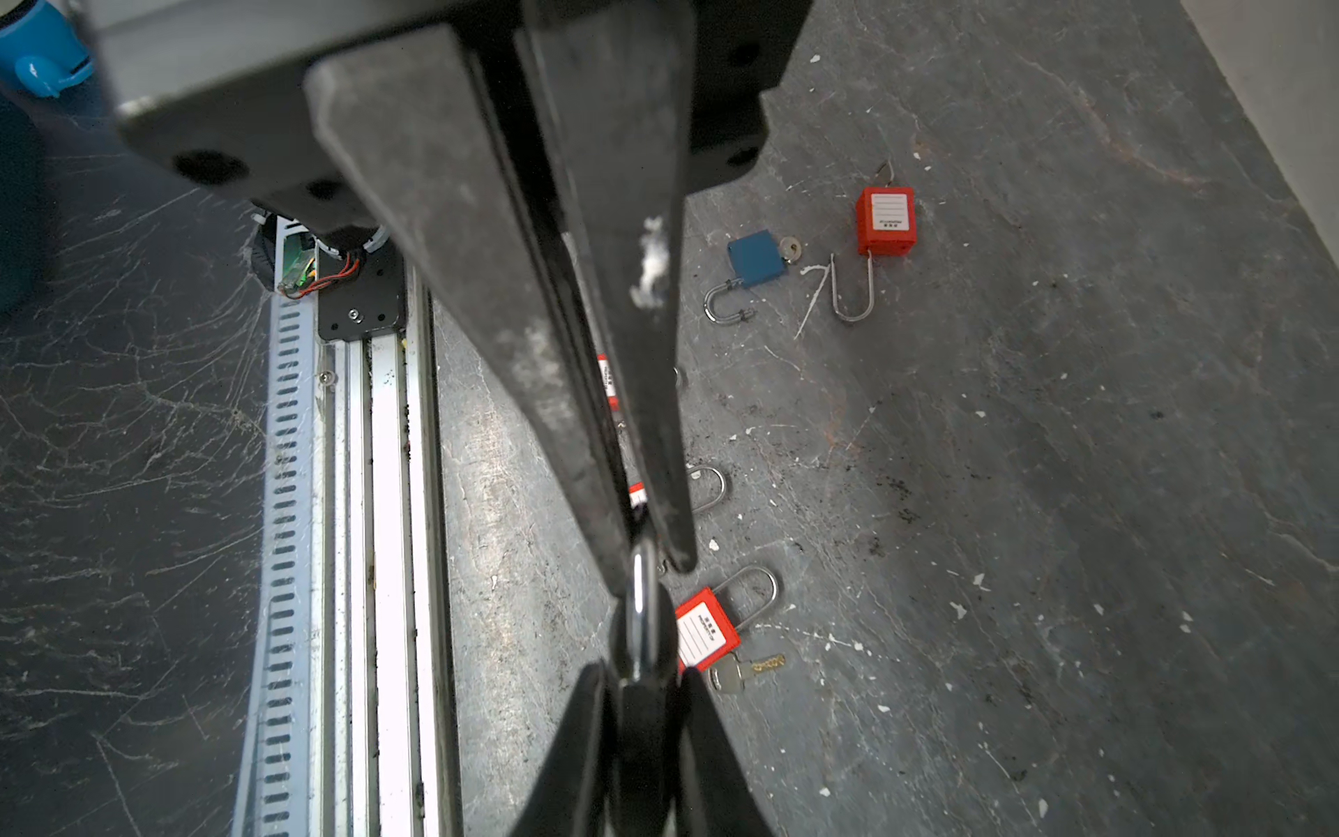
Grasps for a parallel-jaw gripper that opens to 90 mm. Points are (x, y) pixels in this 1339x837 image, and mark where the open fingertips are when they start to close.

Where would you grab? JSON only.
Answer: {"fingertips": [[844, 226], [917, 227]]}

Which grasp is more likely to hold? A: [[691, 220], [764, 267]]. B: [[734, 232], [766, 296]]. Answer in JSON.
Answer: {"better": "B", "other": "finger_hits_object"}

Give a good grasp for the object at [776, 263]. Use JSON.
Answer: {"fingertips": [[720, 273], [788, 252]]}

